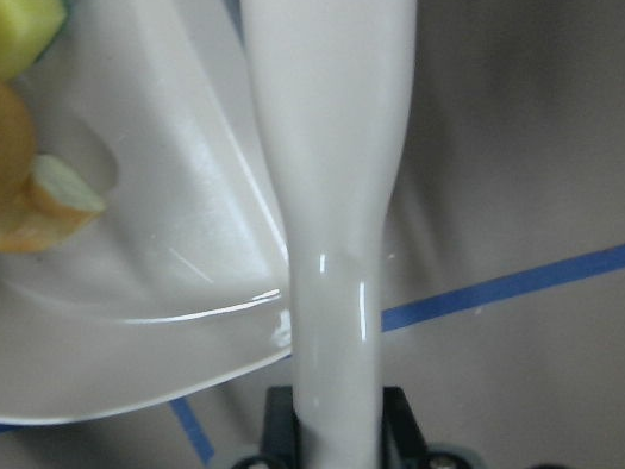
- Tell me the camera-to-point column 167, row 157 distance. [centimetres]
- 21.9 centimetres from the camera.
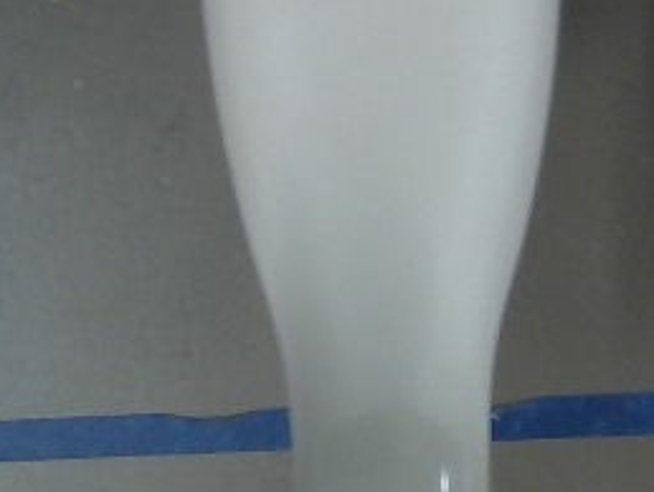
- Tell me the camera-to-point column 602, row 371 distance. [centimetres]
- 24.1 centimetres from the camera.
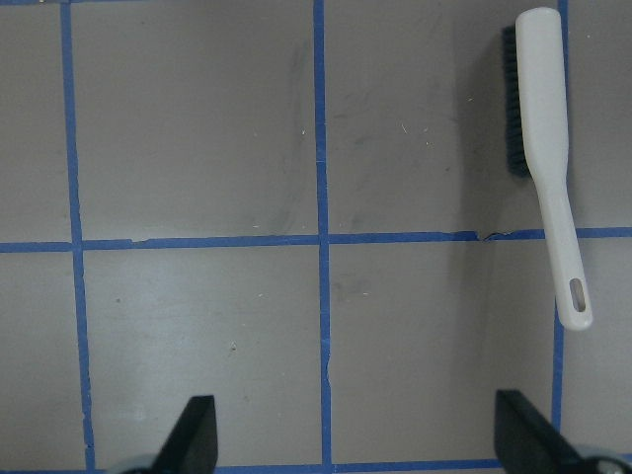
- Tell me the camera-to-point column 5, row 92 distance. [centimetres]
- 43.9 centimetres from the camera.
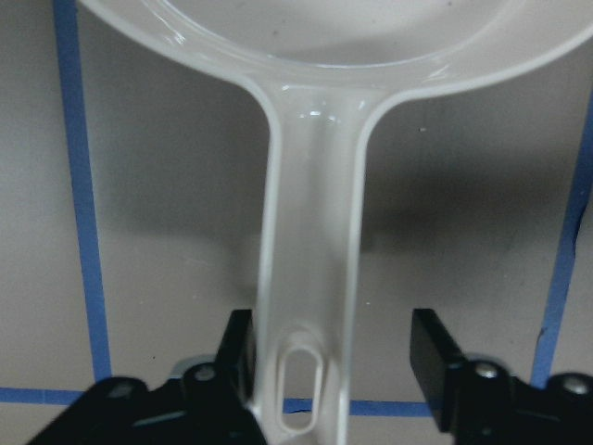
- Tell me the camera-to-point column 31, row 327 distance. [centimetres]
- 22.4 centimetres from the camera.
